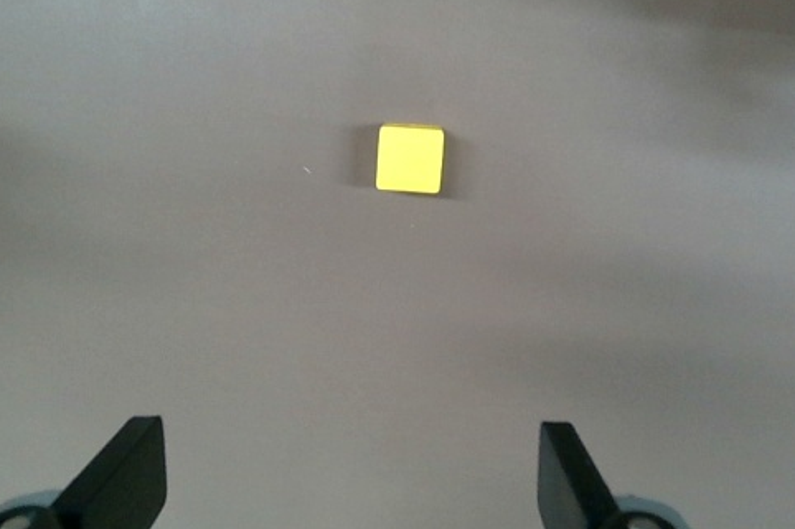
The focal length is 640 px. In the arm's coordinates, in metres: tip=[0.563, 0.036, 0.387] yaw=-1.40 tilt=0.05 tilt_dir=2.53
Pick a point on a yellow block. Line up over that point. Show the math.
Yellow block: at (408, 149)
Where the gripper would land: (400, 204)
Gap right in the picture ≈ 0.009 m
Gap up in the picture ≈ 0.051 m
Picture right, in the arm's axes = (cos(yaw), sin(yaw)) = (cos(-1.40), sin(-1.40)) = (0.170, -0.985)
Picture up, in the arm's axes = (-sin(yaw), cos(yaw)) = (0.985, 0.170)
Move = gap right * picture right + gap up * picture up = 0.009 * (0.170, -0.985) + 0.051 * (0.985, 0.170) = (0.052, 0.000) m
New position = tip + move = (0.563, 0.036) + (0.052, 0.000) = (0.615, 0.036) m
Length of the move = sqrt(0.052^2 + 0.000^2) = 0.052 m
Lined up already (within 0.02 m)? 0.052 >= 0.02, so no
